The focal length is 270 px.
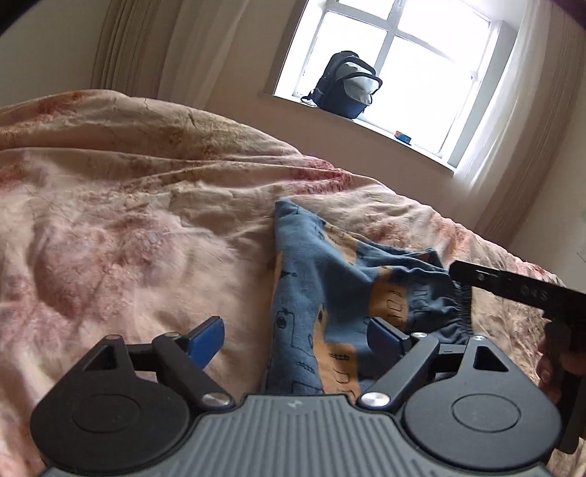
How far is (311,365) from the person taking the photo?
0.512 feet

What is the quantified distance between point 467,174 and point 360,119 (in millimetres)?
890

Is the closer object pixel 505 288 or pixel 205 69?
pixel 505 288

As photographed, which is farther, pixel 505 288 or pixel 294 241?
pixel 294 241

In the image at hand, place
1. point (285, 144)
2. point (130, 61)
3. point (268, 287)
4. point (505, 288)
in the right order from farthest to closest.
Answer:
point (130, 61) → point (285, 144) → point (268, 287) → point (505, 288)

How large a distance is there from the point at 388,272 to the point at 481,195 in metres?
1.59

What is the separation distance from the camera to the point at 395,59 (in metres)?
1.72

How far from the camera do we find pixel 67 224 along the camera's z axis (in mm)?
188

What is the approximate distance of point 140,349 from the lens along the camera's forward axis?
3.21 inches

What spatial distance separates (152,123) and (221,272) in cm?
27.4

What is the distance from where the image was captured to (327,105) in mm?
1528

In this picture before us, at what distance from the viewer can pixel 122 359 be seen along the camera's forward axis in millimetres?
68

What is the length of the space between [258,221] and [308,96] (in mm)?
1676

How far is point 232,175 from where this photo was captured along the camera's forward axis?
0.34m

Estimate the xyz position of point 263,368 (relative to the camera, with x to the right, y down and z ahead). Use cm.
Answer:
(-2.1, 7.7, 17.1)

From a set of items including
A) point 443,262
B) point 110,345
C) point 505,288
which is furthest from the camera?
point 443,262

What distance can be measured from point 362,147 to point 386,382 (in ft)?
5.43

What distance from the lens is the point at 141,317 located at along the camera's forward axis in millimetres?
163

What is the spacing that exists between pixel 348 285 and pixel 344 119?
4.949 feet

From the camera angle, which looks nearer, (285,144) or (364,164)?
(285,144)

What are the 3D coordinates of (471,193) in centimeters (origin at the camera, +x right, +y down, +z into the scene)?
(109.5, -38.0, 140.2)

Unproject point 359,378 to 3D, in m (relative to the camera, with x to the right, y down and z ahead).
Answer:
(0.046, 0.089, 0.177)

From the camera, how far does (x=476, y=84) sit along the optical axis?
5.180 feet
